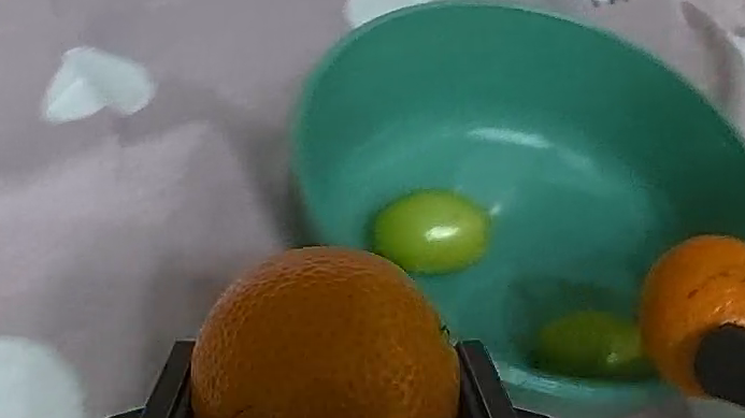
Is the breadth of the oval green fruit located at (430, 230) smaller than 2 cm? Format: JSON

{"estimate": false}

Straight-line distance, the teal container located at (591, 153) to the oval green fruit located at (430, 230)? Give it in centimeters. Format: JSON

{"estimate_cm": 12.0}

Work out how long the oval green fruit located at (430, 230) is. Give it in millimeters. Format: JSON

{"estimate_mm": 50}

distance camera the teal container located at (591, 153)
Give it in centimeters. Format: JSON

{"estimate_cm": 33.2}

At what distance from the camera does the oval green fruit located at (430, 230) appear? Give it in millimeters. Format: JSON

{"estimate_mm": 270}

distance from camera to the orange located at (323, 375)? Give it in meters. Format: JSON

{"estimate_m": 0.088}

